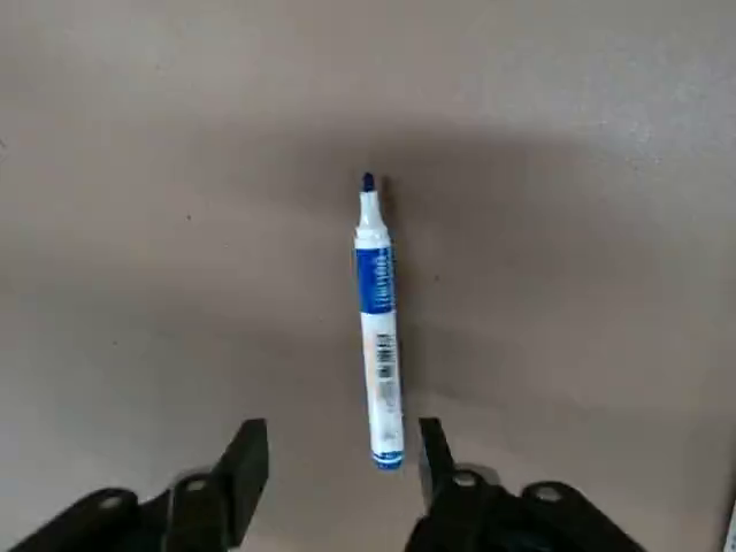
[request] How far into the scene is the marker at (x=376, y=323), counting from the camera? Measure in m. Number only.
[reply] 0.191
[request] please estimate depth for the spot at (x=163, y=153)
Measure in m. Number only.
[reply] 0.215
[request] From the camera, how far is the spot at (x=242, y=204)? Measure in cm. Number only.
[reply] 20.9
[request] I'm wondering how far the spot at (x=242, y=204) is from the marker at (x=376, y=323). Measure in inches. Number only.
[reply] 3.4
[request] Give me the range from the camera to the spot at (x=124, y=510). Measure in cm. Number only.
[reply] 10.0
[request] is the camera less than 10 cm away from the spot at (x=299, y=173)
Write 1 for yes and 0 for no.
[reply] 0
